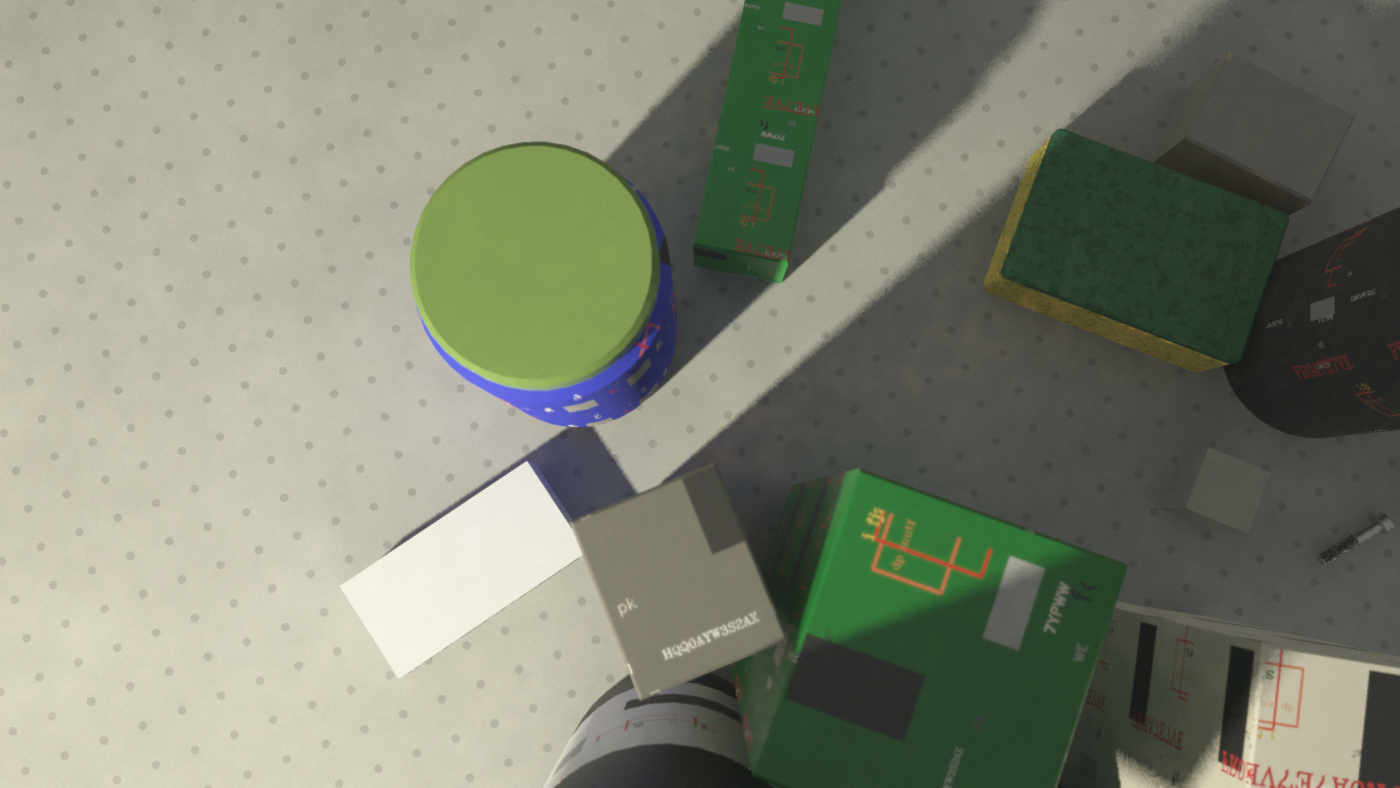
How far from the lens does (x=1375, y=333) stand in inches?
14.88

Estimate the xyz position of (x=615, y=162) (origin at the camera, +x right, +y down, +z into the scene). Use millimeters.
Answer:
(-35, -96, 494)

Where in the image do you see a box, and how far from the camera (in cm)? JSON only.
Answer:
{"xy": [678, 581], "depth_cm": 28.1}

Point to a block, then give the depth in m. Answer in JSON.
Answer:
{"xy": [464, 568], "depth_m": 0.456}

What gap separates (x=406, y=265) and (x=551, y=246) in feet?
0.52

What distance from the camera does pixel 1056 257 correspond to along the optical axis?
17.85 inches

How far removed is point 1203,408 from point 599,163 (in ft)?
0.92

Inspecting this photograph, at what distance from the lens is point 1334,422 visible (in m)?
0.44

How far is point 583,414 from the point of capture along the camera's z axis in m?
0.42

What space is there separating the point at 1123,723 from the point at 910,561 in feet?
0.43

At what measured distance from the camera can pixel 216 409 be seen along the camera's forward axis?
484 millimetres

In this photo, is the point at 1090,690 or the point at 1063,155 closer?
the point at 1090,690

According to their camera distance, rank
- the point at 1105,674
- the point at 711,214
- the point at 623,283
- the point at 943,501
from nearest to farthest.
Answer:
the point at 943,501, the point at 623,283, the point at 1105,674, the point at 711,214

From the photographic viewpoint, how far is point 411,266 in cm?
35.3

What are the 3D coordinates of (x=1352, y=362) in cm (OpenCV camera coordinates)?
(21.7, -1.0, 39.6)

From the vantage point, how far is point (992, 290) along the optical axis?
0.48 meters

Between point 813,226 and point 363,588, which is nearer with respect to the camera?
point 363,588

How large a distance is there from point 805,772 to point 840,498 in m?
0.07

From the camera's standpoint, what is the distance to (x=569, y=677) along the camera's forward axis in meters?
0.47
